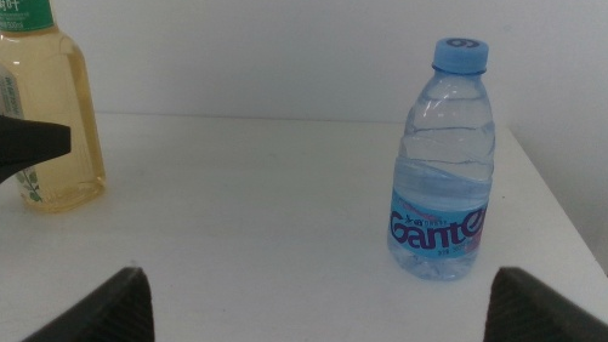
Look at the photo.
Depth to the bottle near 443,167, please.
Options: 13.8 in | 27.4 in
13.8 in
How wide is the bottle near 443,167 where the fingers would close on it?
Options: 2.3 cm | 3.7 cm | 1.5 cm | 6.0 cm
6.0 cm
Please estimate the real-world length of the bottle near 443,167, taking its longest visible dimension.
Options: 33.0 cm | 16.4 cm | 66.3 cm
16.4 cm
